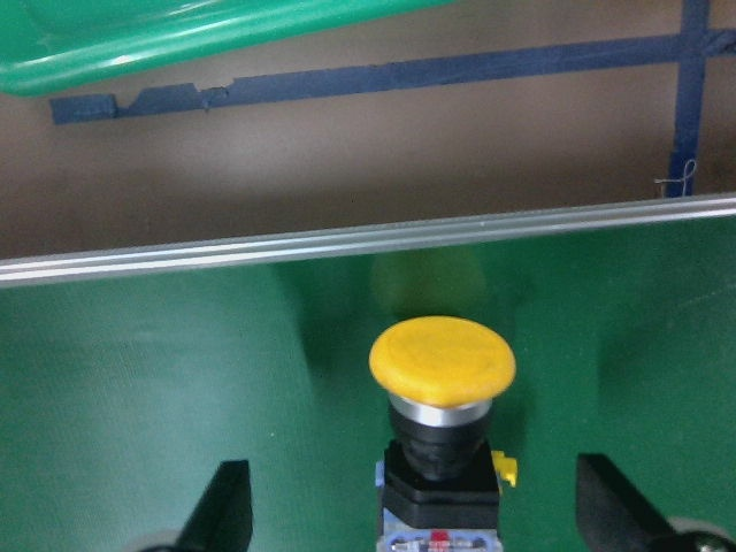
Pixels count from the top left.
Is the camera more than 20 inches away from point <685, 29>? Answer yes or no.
No.
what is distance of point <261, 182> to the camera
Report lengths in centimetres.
22.0 centimetres.
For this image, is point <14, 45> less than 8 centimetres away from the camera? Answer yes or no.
No.
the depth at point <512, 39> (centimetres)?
Depth: 20.0 centimetres.
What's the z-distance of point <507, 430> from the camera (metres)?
The camera is 0.176 metres from point <507, 430>.
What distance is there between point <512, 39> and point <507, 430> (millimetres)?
I'd say 142 millimetres.
